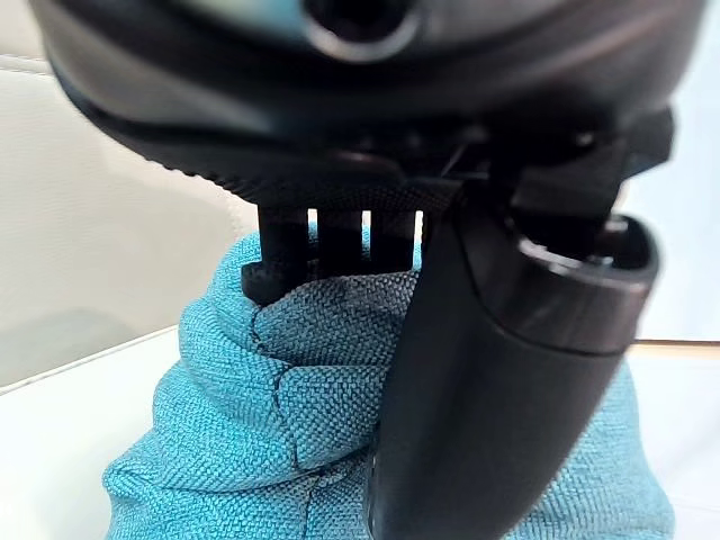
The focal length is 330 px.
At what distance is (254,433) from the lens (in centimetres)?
7.5

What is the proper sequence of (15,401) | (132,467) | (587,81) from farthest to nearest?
(15,401) → (132,467) → (587,81)

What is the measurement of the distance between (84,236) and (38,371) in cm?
9.0

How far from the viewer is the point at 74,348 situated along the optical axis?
0.719 ft

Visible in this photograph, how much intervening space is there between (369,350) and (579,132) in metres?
0.055

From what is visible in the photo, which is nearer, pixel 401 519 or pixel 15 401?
pixel 401 519

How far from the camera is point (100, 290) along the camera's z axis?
0.231 metres

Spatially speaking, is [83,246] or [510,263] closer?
[510,263]

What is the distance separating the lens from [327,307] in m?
0.075

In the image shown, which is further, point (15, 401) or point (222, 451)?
point (15, 401)

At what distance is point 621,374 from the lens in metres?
0.083

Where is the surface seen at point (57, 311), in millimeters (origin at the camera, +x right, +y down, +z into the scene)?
(-203, 16, 212)

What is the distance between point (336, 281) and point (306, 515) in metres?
0.060

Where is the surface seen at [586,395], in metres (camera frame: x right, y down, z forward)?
(0.031, 0.016, 0.048)

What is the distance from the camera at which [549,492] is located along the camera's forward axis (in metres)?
0.074

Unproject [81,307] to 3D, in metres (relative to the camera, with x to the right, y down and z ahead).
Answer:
(-0.196, 0.014, 0.222)

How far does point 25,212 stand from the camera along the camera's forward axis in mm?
198

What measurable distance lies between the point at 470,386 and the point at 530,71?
4.4 cm

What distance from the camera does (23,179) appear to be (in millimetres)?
197

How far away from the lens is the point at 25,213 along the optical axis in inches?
7.80

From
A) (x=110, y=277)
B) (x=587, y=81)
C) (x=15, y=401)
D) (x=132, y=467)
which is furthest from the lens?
(x=110, y=277)

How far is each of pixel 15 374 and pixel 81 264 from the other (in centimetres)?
7.5

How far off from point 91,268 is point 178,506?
0.697 feet
